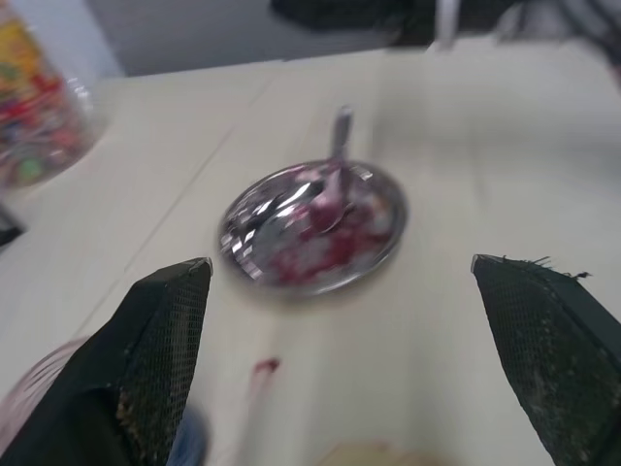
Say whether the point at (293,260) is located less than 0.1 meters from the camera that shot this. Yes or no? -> No
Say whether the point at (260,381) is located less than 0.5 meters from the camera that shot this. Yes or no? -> Yes
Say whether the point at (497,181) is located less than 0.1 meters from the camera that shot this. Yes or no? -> No
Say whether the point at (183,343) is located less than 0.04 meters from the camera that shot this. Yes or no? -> No
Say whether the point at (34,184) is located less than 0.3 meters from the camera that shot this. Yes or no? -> No
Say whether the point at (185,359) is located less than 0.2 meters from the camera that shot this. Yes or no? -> Yes
